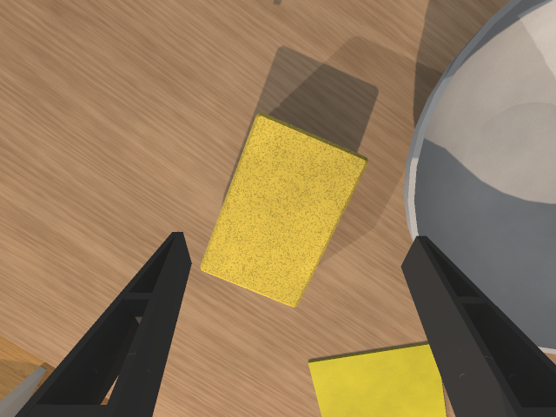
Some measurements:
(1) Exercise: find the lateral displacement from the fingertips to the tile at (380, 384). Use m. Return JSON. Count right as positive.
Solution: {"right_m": 0.079}
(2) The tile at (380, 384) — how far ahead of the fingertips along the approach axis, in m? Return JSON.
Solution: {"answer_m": 0.012}
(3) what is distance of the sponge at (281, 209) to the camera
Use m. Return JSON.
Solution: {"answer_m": 0.172}
